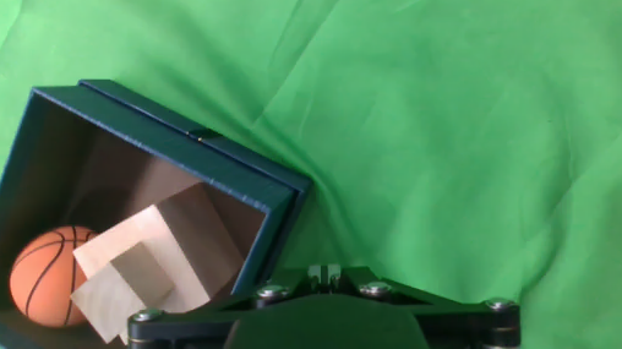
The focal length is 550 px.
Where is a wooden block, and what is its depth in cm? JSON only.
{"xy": [127, 288], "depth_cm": 27.7}
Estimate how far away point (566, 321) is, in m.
0.32
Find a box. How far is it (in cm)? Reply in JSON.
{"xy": [108, 153], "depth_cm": 37.3}
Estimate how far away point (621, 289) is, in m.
0.32
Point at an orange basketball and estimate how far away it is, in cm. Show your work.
Pixel: (45, 276)
Opposite edges: (44, 325), (56, 229)
Span in the image = √((56 − 44)² + (325 − 229)²) = 97 px
Real span ≈ 5.3 cm
Distance from the camera = focal length × real span / span in the image = 550 × 5.3 / 97 = 30.1 cm
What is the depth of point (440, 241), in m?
0.34
